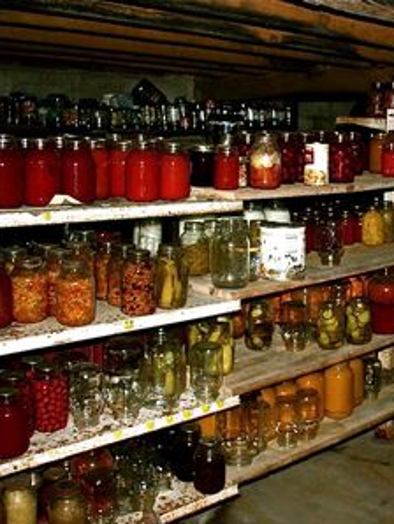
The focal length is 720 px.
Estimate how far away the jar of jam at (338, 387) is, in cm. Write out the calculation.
Edge pixels: (339, 362), (340, 419)
Physical span: about 31.4 cm
Span in pixels = sqrt((340 - 339)^2 + (419 - 362)^2) = 57 px
Depth = focal length * physical span / span in pixels = 720 * 31.4 / 57 = 396.6 cm
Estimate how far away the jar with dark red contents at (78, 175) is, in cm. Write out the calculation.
Edge pixels: (79, 138), (79, 202)
Physical span: about 23.8 cm
Span in pixels = 202 - 138 = 64 px
Depth = focal length * physical span / span in pixels = 720 * 23.8 / 64 = 267.8 cm
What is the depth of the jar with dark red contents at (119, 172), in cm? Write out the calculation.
Edge pixels: (121, 139), (114, 197)
Physical span: about 23.1 cm
Span in pixels = sqrt((121 - 114)^2 + (197 - 139)^2) = 58 px
Depth = focal length * physical span / span in pixels = 720 * 23.1 / 58 = 286.8 cm
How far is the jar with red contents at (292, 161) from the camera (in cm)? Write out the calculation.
Edge pixels: (291, 131), (291, 183)
Physical span: about 25.6 cm
Span in pixels = 183 - 131 = 52 px
Depth = focal length * physical span / span in pixels = 720 * 25.6 / 52 = 354.5 cm
